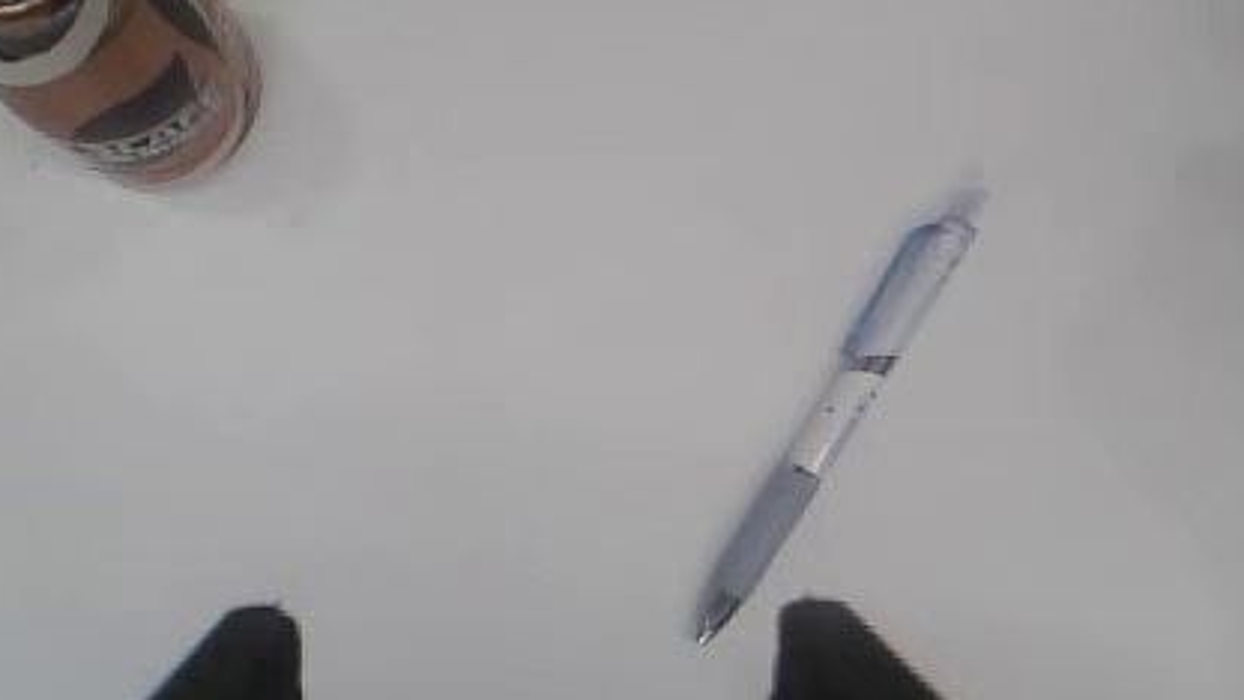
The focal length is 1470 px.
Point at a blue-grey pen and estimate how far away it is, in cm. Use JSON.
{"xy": [934, 249], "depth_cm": 41.2}
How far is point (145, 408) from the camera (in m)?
0.418
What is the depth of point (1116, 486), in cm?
41.5
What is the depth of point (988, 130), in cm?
42.3
